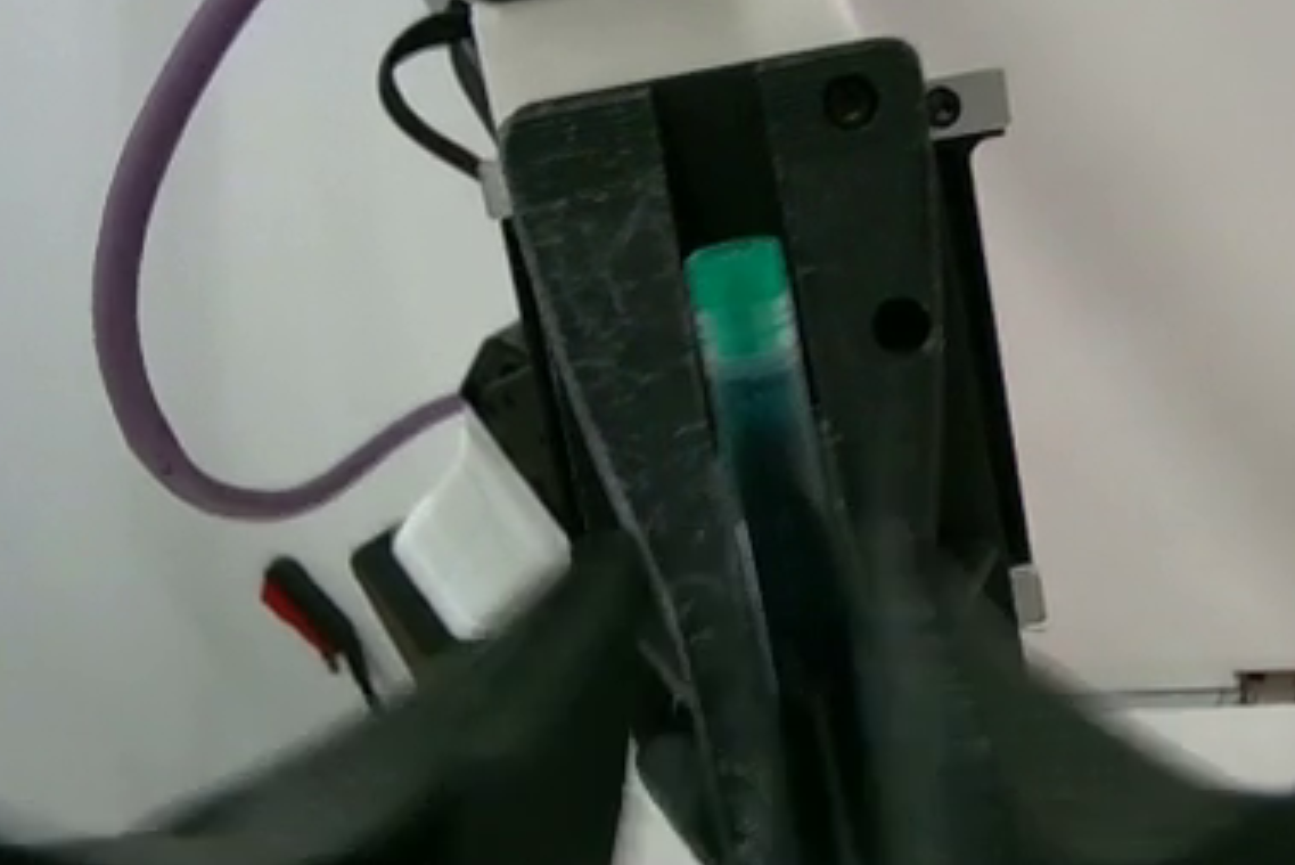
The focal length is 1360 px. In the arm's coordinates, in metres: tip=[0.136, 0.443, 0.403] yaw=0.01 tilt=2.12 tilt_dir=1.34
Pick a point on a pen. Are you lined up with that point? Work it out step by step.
Pen: at (750, 401)
Spot straight below the gripper: (759, 549)
Gap right in the picture ≈ 0.006 m
Gap up in the picture ≈ -0.003 m
Picture right, in the arm's axes = (cos(yaw), sin(yaw)) = (cos(0.01), sin(0.01)) = (1.000, 0.010)
Picture up, in the arm's axes = (-sin(yaw), cos(yaw)) = (-0.010, 1.000)
Move = gap right * picture right + gap up * picture up = 0.006 * (1.000, 0.010) + (-0.003) * (-0.010, 1.000) = (0.006, -0.003) m
Target = tip + move = (0.136, 0.443) + (0.006, -0.003) = (0.142, 0.440) m
Distance to move = sqrt(0.006^2 + (-0.003)^2) = 0.007 m
Lined up (within 0.02 m)? 0.007 < 0.02, so yes
